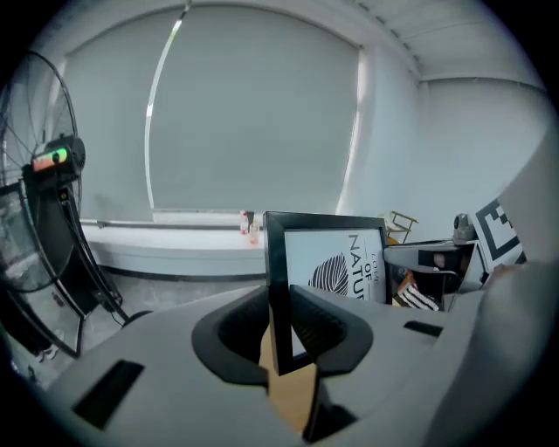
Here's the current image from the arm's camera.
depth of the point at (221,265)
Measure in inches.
43.1 in

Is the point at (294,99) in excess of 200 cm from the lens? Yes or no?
no

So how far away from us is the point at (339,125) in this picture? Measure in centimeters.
109.2 cm

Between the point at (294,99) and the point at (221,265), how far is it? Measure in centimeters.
161.1 cm

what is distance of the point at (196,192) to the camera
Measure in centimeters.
100.9 cm

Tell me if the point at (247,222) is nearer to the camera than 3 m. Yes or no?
yes

